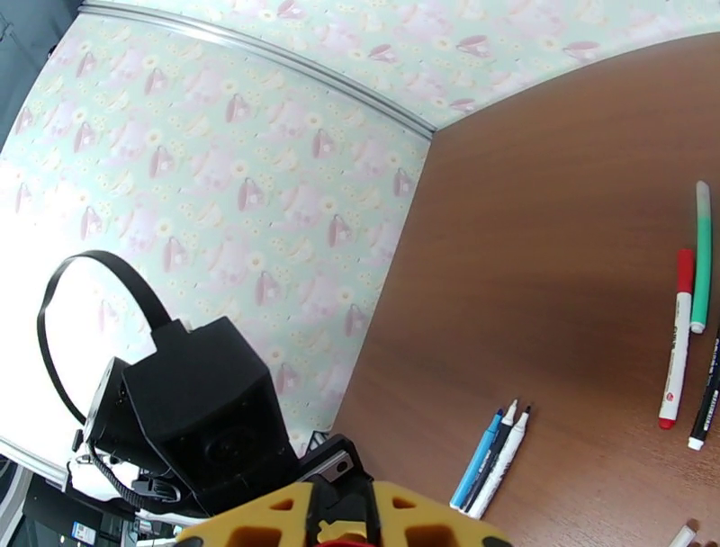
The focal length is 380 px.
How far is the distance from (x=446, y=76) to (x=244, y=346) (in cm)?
68.8

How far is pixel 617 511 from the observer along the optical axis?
0.673 ft

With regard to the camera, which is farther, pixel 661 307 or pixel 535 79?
pixel 535 79

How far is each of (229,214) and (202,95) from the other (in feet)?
0.870

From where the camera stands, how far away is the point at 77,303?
0.596 meters

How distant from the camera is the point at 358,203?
30.65 inches

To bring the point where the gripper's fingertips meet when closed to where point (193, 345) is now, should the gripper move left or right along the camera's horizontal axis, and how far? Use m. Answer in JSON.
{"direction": "left", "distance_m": 0.051}

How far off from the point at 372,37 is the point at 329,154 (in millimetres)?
270

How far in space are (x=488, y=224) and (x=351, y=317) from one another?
375mm

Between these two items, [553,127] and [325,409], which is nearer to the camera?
[553,127]

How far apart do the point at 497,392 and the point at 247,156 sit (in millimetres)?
611

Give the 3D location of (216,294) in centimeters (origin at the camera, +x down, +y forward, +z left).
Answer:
(-1.4, 69.8, 25.6)

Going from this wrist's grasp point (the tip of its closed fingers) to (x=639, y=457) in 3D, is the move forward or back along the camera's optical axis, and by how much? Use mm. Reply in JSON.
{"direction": "forward", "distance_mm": 121}

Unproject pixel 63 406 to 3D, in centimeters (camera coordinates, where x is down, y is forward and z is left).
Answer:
(21.7, 59.0, 59.9)

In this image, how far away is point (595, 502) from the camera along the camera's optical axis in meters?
0.230

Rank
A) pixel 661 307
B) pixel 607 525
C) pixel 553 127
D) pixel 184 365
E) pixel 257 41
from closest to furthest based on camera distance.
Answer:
pixel 184 365
pixel 607 525
pixel 661 307
pixel 553 127
pixel 257 41

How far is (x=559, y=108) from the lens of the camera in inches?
16.28

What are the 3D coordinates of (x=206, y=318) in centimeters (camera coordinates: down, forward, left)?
(3.2, 69.5, 27.6)

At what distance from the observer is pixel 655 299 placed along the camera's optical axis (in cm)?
24.2

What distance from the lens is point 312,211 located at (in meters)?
0.748

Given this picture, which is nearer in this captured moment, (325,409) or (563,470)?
(563,470)

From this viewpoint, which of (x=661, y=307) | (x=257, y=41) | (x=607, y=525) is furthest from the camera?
(x=257, y=41)

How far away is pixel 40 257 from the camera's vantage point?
0.553 meters

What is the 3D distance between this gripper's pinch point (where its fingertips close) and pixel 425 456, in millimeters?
410

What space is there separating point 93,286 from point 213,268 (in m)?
0.255

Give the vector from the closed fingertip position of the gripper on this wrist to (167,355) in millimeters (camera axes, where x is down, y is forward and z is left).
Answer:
(-32, 17, 58)

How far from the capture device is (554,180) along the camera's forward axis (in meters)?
0.400
